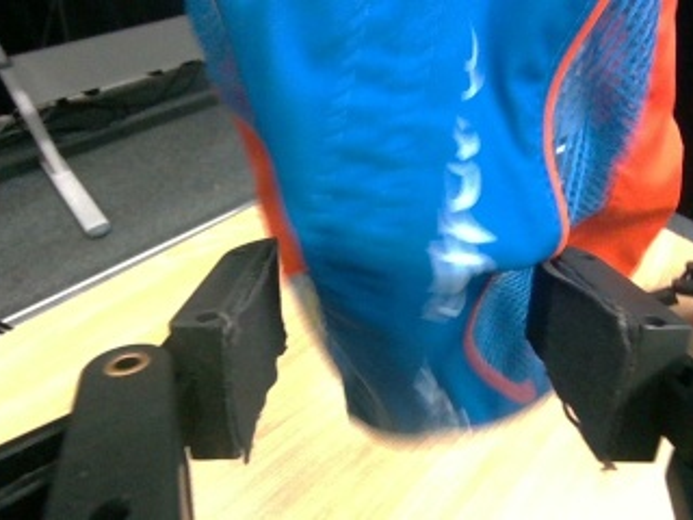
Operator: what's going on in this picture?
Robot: a robot gripper's dark jaws are on either side of a blurry blue and orange fabric item with mesh panels, above a light wood-look surface.
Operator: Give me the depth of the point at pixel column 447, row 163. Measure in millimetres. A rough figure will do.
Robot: 88 millimeters
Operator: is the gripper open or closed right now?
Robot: it's open, with a wide gap between the jaws.
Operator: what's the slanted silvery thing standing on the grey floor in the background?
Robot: it looks like the metal leg of a table or desk.
